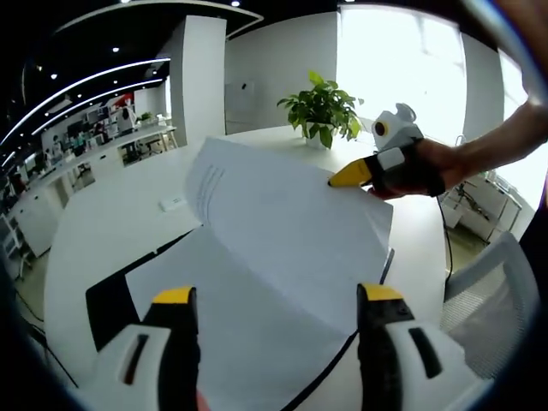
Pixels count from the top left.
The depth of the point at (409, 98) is 1.47 m.
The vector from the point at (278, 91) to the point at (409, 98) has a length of 2.00 m.
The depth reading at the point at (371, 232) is 0.18 m.
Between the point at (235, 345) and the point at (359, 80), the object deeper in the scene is the point at (359, 80).
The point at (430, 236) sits 0.30 m from the camera.
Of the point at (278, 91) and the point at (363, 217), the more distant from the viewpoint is the point at (278, 91).
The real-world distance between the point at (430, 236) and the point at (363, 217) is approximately 0.29 m.
